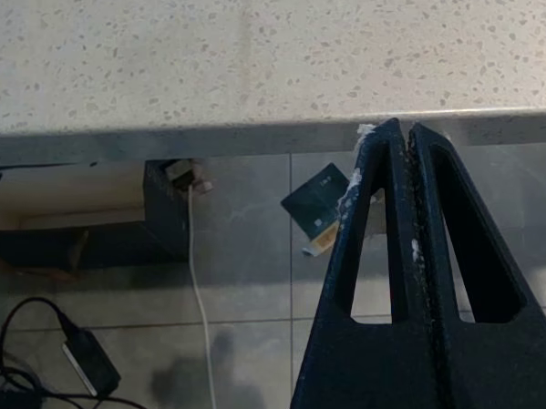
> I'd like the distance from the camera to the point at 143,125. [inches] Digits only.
11.1
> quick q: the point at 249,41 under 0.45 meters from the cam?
Yep.
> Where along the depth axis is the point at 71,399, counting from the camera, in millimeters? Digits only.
1158
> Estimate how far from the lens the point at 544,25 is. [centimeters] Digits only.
27.4
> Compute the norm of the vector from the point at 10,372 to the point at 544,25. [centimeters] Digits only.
118.2
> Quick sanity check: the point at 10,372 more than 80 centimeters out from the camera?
Yep.
